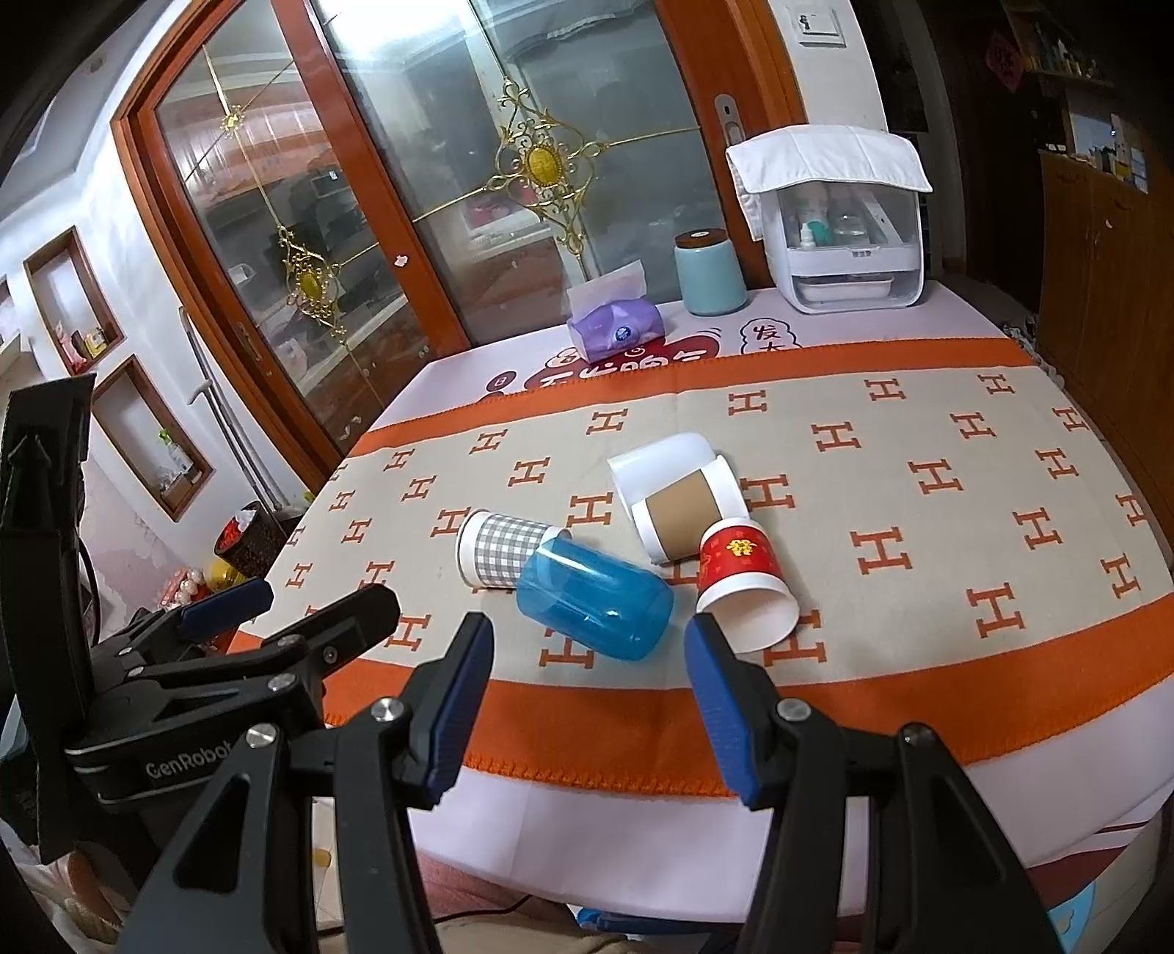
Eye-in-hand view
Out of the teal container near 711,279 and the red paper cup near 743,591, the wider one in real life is the teal container.
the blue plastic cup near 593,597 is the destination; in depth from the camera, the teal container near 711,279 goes closer
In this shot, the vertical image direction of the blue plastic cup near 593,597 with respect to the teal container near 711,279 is down.
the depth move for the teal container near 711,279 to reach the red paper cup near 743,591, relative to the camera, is closer
